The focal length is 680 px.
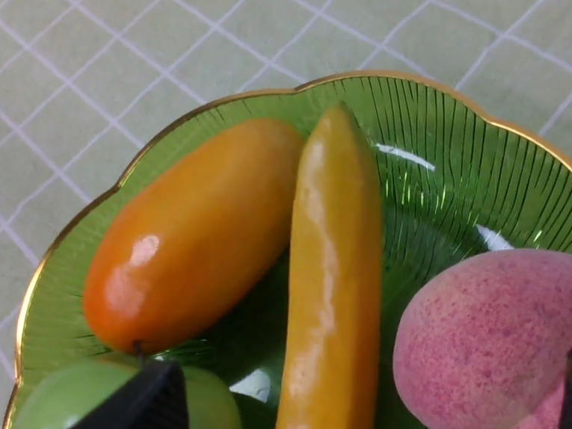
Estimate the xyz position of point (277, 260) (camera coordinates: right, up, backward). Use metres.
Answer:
(-0.004, -0.021, -0.308)

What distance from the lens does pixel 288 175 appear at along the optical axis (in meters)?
0.281

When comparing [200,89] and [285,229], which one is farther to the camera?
[200,89]

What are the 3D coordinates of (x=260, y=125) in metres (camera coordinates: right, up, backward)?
(-0.011, 0.039, -0.301)

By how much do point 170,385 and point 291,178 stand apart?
178 mm

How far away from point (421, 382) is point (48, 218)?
0.241 m

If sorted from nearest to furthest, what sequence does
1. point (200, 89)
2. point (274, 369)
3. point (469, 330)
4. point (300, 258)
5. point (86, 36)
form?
point (469, 330) < point (300, 258) < point (274, 369) < point (200, 89) < point (86, 36)

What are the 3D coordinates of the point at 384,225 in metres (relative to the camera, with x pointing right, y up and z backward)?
(0.045, -0.005, -0.307)

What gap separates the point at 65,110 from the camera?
0.410 metres

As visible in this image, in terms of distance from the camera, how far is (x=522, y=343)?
19.7 cm

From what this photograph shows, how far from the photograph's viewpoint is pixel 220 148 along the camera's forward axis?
0.293 metres

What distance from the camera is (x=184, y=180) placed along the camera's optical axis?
285 mm

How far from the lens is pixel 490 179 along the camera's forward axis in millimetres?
285

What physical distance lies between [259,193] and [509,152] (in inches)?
4.11

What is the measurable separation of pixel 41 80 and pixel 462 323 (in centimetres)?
32.1

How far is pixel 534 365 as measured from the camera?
0.640ft

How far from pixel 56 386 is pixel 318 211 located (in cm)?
10.7

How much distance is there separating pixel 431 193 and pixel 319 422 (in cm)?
13.1

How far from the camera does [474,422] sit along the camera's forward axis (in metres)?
0.198

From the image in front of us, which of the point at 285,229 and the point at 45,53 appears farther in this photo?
the point at 45,53

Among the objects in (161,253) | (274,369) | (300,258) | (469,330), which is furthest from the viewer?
(274,369)

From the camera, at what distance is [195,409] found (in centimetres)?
22.0

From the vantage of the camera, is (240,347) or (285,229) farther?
(240,347)
